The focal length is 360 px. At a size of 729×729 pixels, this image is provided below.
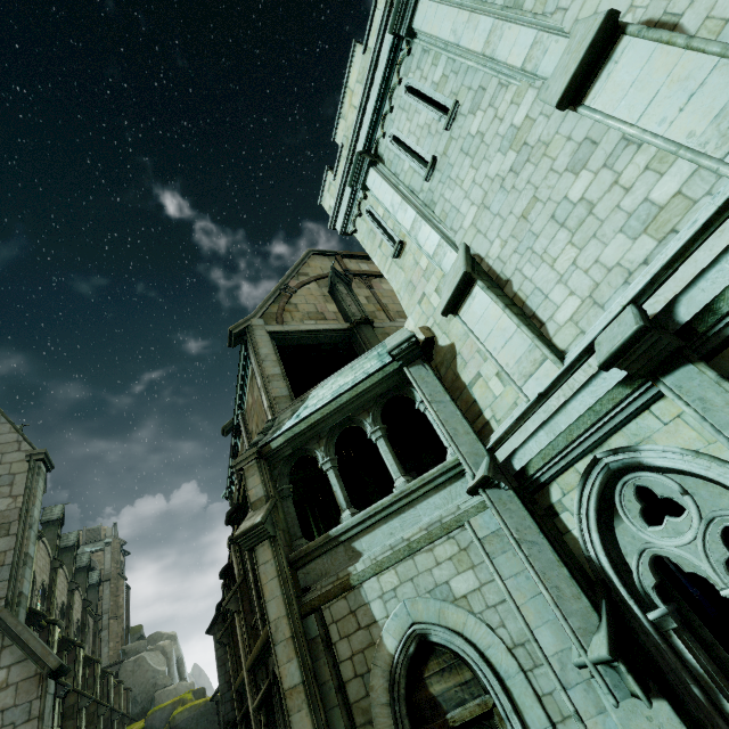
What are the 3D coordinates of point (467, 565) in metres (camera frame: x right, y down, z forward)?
(1.74, 3.40, 6.17)

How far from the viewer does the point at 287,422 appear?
9.50 meters

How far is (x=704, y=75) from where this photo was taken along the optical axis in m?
3.62

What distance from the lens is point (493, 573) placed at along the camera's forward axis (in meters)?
5.90

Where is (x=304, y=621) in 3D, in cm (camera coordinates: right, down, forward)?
(-111, 479, 679)

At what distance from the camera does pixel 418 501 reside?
7.16 meters

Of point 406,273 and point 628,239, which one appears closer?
point 628,239

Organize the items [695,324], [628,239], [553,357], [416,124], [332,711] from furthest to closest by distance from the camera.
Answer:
[416,124] → [332,711] → [553,357] → [628,239] → [695,324]

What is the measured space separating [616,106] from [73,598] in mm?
47345

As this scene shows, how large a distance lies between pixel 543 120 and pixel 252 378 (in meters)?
11.6

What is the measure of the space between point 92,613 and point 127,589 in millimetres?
11043

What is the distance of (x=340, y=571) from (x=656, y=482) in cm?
553

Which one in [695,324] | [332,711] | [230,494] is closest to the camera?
[695,324]

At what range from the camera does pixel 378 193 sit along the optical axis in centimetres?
971

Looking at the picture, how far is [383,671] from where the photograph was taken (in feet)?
19.6

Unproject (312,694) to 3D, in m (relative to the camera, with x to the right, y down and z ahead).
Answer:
(-0.86, 5.50, 6.07)

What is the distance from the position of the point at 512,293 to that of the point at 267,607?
732cm

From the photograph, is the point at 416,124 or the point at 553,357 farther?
the point at 416,124

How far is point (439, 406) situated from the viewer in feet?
23.5

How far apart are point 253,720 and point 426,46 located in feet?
55.1

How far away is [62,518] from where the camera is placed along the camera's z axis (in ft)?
105

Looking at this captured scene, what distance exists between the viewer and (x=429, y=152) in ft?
26.9

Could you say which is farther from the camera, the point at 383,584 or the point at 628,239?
the point at 383,584
